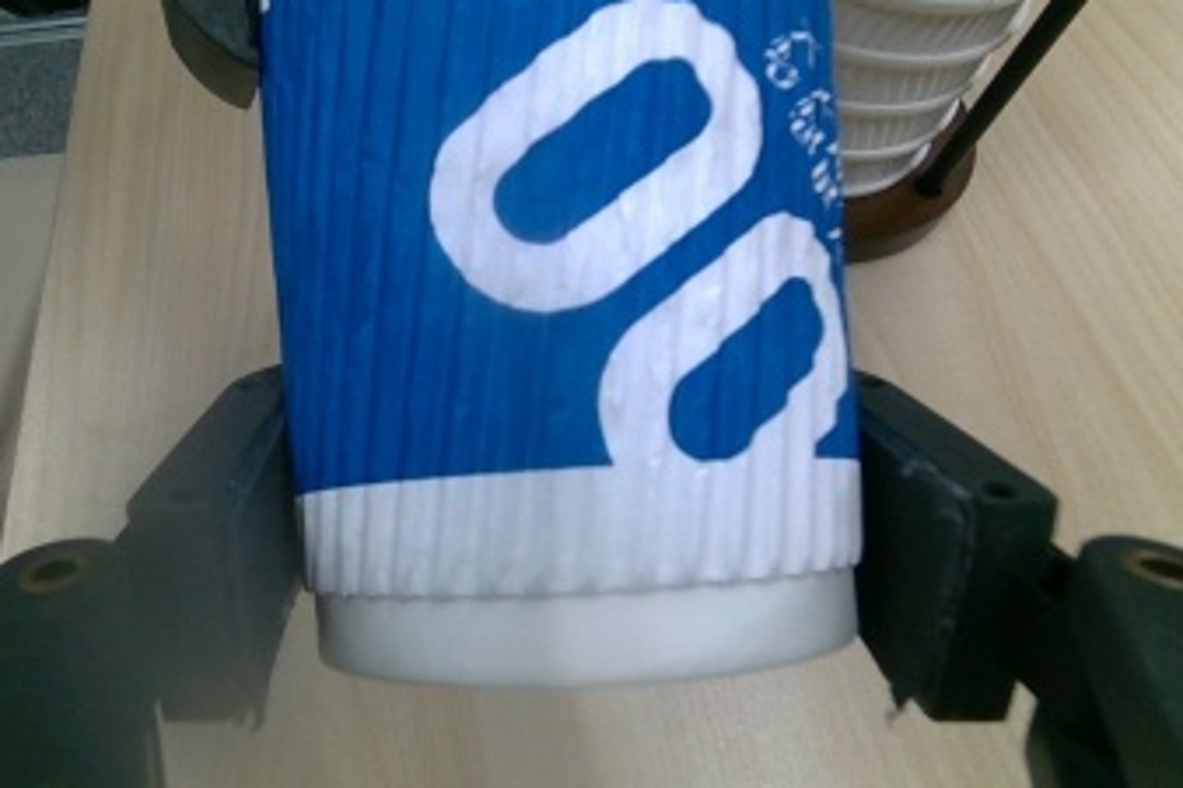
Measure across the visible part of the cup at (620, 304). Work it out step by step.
True span ~ 5.1 cm
Endpoints: (280, 325), (842, 291)
Span in the image = sqrt((842 - 280)**2 + (325 - 291)**2) = 563 px
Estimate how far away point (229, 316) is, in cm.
21.2
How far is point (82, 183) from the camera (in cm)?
23.5
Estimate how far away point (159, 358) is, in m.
0.205
